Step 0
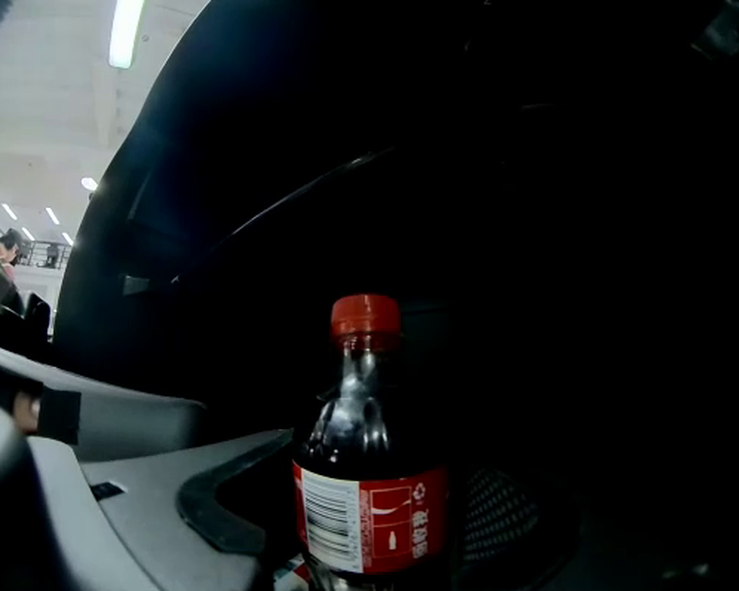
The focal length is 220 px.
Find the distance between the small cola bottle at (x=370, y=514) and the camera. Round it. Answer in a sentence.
That's 2 inches.
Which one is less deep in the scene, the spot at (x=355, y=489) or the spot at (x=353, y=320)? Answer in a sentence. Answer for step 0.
The spot at (x=355, y=489) is closest.
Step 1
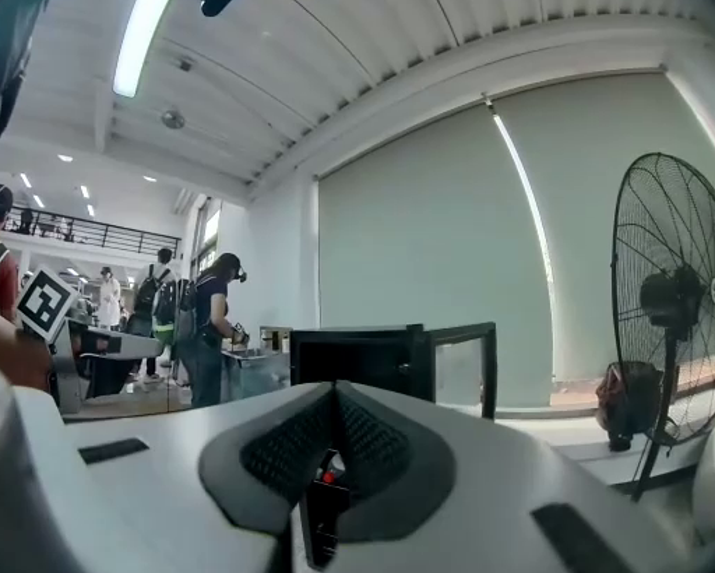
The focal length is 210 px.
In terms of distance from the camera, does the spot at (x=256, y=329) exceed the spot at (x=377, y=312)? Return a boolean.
true
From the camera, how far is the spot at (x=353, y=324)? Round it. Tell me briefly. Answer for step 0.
Maybe 3 inches.
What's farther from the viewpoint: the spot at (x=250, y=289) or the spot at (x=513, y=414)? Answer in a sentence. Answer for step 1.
It's the spot at (x=250, y=289).
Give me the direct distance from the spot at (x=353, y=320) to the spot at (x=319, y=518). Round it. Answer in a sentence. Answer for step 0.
That's roughly 3 inches.
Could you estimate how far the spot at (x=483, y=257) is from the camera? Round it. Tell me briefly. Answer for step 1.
Somewhere near 46 inches.
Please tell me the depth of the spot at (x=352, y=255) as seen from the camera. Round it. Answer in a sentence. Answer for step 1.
The camera is 69 inches from the spot at (x=352, y=255).
